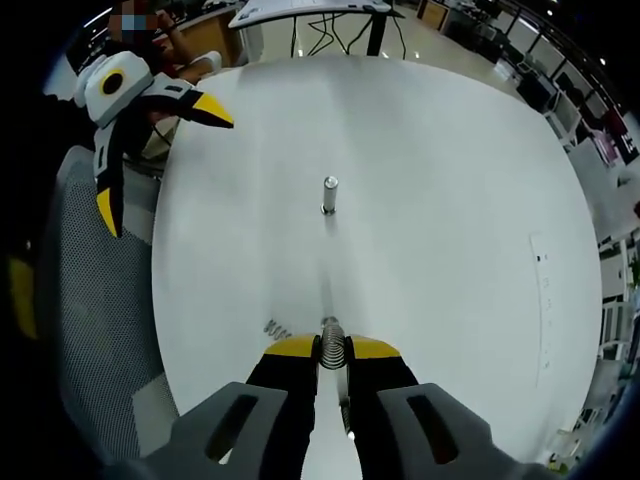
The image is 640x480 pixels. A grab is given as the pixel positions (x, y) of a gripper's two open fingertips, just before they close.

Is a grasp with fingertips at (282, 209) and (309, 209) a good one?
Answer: No

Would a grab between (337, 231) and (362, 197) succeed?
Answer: No

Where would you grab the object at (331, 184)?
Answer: [[316, 214], [344, 184]]

